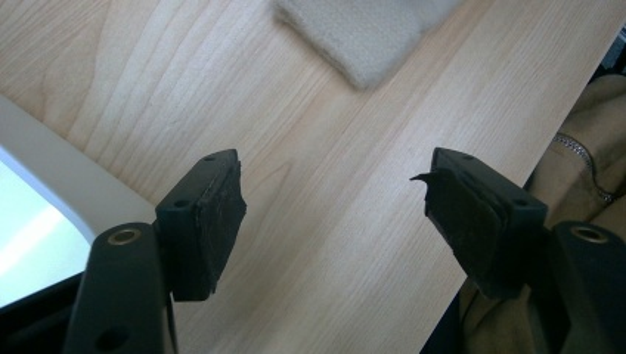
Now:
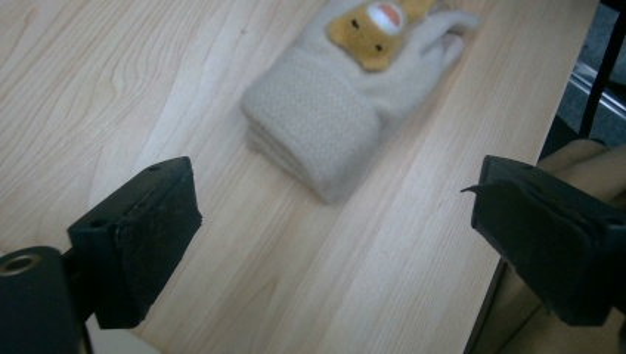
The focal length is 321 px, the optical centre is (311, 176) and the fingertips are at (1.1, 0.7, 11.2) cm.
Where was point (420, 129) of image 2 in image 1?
[465, 21]
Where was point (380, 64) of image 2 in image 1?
out of view
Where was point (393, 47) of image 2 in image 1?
out of view
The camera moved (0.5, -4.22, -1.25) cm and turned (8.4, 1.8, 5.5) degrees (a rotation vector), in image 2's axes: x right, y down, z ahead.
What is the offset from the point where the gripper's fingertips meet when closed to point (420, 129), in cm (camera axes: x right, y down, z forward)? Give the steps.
In image 1: (465, 21)
Lens distortion: small
Without the rotation = (465, 21) rotated by (-8.4, -1.8, -5.5) degrees = (432, 65)
Parallax in y = 65 - 129 = -64 px
Pixels from centre = 65 - 176 = -111 px
Depth = (focal length · move down - pixels from centre · move ahead) / parallax = (321 · (-4.22) - (-111) · (-1.25)) / (-64) = (-1354.62 - 138.75) / (-64) = -1493.37 / (-64) = 23.3 cm
Right of the camera = (x - centre x) · depth / focal length = (420 - 311) · 23.3 / 321 = 7.9 cm
Down from the camera = (y - centre y) · depth / focal length = (129 - 176) · 23.3 / 321 = -3.4 cm
From the fingertips = (right, down, depth) - fingertips = (7.9, -3.4, 23.3) - (1.1, 0.7, 11.2) = (6.8, -4.1, 12.1) cm
Between the fingers? no
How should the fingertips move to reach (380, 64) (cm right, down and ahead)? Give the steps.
In image 1: out of view, so can't triangulate
Depth ≈ 18.1 cm
Right of the camera = (x - centre x) · depth / focal length = (380 - 311) · 18.1 / 321 = 3.9 cm
Down from the camera = (y - centre y) · depth / focal length = (64 - 176) · 18.1 / 321 = -6.3 cm
From the fingertips = (right, down, depth) - fingertips = (3.9, -6.3, 18.1) - (1.1, 0.7, 11.2) = (2.8, -7.0, 6.9) cm
Between the fingers? no
